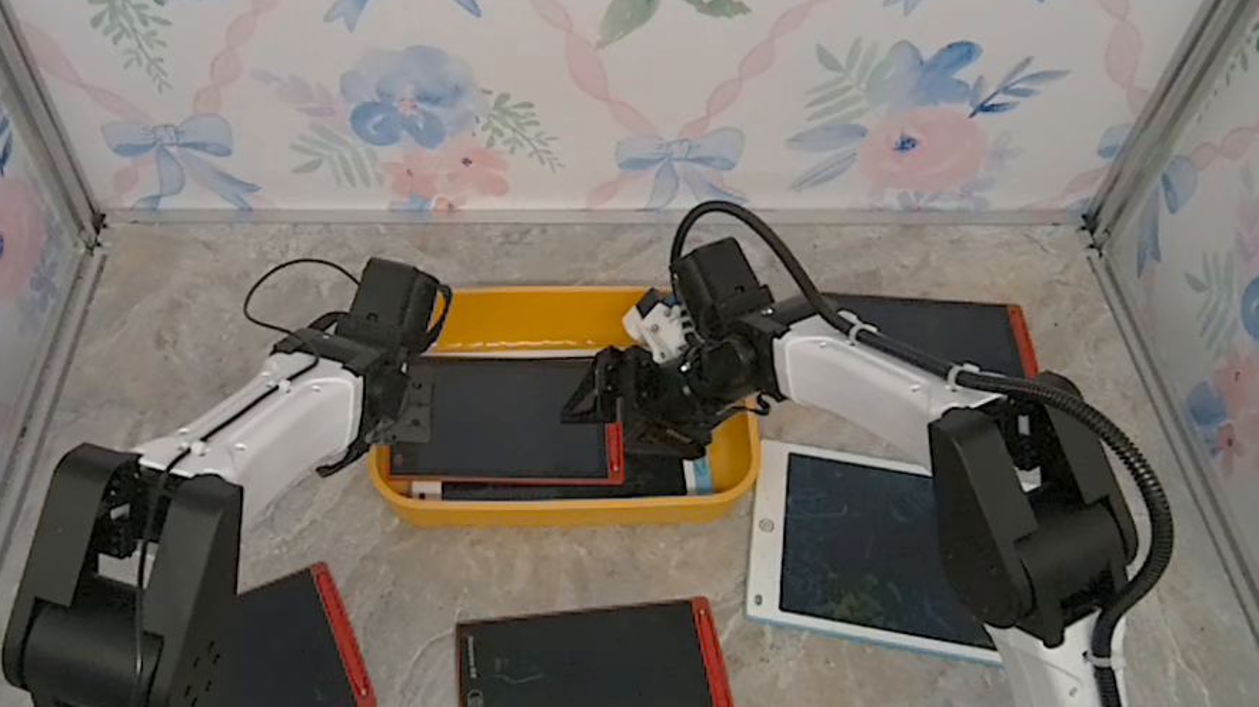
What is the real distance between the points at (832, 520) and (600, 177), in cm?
46.8
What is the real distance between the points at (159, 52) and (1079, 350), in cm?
100.3
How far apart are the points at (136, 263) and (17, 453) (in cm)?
24.1
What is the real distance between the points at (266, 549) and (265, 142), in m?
0.468
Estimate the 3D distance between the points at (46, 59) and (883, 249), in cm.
92.2
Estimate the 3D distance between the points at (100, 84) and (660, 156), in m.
0.611
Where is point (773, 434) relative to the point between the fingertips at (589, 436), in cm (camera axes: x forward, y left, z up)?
4.2, -18.3, -0.3
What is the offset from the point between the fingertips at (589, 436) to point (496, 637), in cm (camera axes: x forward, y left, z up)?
-8.3, 8.5, -16.6
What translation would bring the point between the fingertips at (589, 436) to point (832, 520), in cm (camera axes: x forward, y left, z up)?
-2.3, -22.2, -7.5
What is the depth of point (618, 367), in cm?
94.4
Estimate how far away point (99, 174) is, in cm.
121.7
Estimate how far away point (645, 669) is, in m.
0.898
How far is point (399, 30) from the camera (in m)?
1.073
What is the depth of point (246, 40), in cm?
108.7
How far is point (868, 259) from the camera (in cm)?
120.0
